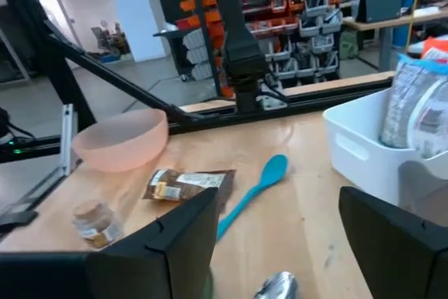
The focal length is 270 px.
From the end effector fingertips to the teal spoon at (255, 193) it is twenty-six centimetres.
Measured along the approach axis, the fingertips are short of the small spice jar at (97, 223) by sixteen centimetres.
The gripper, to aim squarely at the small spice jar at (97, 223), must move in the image down.
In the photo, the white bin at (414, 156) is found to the right of the gripper.
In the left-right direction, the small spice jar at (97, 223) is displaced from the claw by nineteen centimetres left.
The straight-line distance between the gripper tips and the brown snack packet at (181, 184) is twenty-nine centimetres.
